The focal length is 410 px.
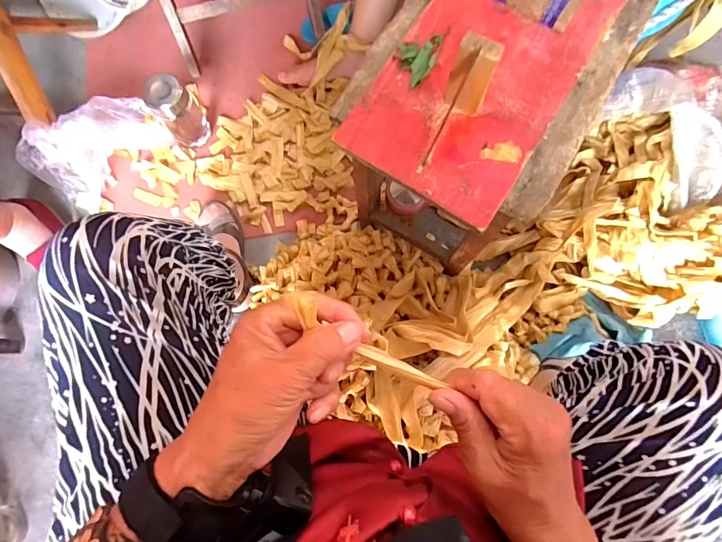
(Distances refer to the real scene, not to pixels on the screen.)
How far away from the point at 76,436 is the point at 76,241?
0.155 metres

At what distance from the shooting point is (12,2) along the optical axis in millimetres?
984

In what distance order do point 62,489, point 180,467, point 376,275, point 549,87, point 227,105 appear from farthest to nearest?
point 227,105
point 376,275
point 549,87
point 62,489
point 180,467

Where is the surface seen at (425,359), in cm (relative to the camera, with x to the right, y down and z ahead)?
(10.7, 14.8, 67.8)

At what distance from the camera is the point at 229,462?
219 millimetres

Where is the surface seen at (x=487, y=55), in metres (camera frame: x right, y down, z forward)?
(0.099, -0.169, 0.319)

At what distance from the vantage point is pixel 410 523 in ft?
0.791

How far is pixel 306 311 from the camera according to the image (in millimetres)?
229

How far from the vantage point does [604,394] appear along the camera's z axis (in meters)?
0.352

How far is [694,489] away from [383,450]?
223mm

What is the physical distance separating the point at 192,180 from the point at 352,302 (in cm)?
45.9

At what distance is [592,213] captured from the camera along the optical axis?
711 mm

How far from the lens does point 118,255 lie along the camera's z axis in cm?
33.8

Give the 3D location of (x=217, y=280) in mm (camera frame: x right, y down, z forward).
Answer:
(-184, 13, 518)

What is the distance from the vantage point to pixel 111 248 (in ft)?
1.107

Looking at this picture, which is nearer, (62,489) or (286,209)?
(62,489)

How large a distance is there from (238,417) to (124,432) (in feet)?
0.549

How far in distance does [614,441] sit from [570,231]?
49.1 cm

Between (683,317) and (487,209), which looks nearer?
(487,209)

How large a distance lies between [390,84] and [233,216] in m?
0.509

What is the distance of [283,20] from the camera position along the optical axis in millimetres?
918

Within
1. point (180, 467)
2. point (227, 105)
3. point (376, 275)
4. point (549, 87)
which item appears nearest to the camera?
point (180, 467)

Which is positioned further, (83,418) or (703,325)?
(703,325)
